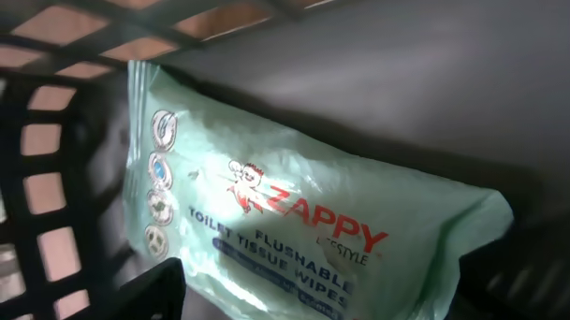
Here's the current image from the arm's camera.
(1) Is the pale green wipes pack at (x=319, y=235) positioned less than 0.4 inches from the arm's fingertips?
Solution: No.
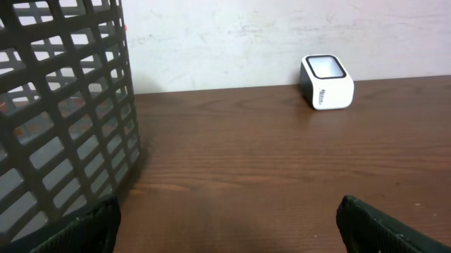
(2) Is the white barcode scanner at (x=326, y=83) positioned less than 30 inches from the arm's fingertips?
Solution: Yes.
